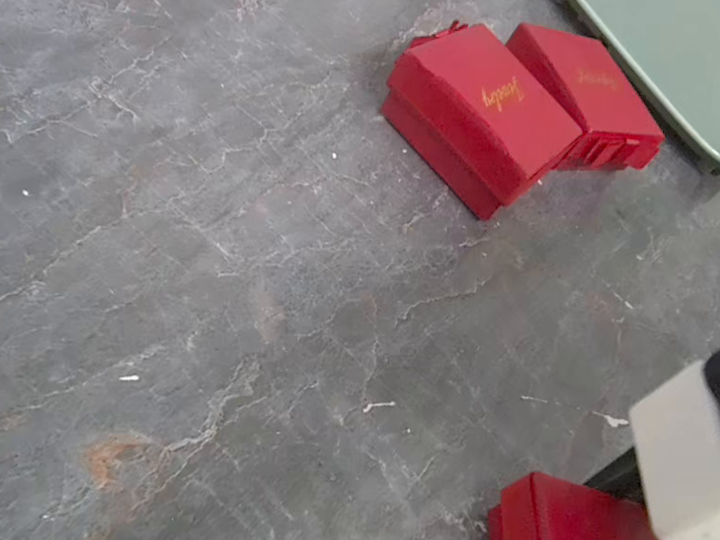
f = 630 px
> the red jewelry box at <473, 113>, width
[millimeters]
Just about 87 mm.
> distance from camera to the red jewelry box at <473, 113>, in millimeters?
304 mm from the camera.
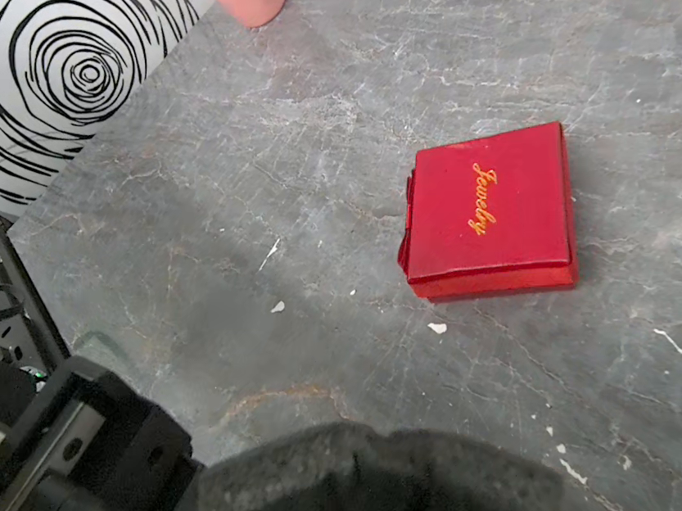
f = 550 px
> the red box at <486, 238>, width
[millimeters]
Just about 88 mm.
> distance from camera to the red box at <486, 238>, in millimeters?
286 mm from the camera.
